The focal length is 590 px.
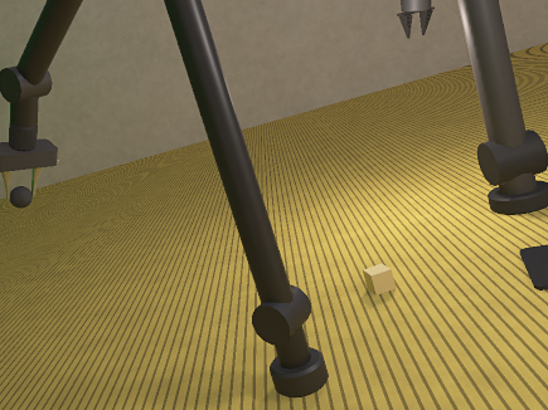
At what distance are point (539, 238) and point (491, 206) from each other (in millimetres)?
187

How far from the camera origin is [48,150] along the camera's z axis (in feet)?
3.220

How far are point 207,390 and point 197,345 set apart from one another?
6.31 inches

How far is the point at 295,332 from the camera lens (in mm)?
790

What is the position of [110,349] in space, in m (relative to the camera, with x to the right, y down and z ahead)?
(-0.307, 0.270, 1.105)

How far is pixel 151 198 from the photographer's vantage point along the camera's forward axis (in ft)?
8.441

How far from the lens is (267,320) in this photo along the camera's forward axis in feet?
2.551

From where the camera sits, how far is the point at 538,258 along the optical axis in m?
0.991

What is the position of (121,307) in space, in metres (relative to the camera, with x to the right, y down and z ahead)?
(-0.339, 0.228, 1.310)

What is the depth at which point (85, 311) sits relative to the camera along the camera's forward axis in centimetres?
135.1

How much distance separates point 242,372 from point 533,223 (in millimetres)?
630

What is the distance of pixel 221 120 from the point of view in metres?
0.723

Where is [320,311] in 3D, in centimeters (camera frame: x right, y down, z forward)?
(7.7, 18.0, 102.9)

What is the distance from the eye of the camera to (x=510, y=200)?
121.7 centimetres

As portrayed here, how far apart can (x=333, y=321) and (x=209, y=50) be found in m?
0.493

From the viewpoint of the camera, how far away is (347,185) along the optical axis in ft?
6.011
